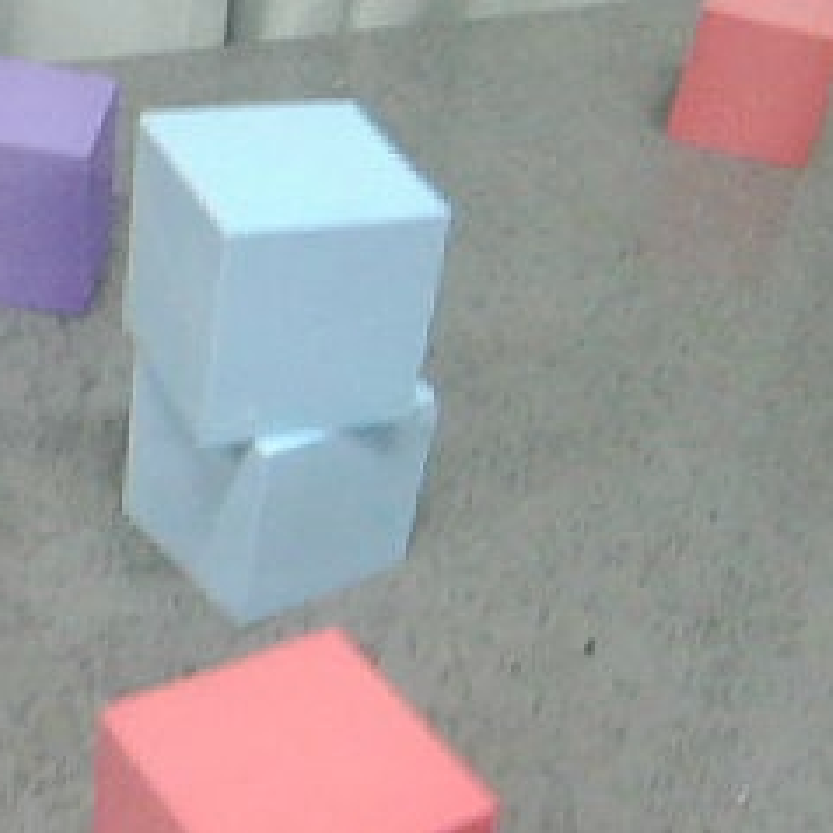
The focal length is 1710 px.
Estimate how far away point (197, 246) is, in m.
0.40
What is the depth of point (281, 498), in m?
0.45
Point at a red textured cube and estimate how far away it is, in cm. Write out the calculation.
Location: (761, 71)
Edge pixels: (693, 45), (831, 85)
Span in the image = sqrt((831 - 693)^2 + (85 - 45)^2) = 144 px
Actual span: about 6.0 cm
Depth = focal length * actual span / span in the image = 1710 * 6.0 / 144 = 71.2 cm
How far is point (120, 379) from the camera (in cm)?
55.3
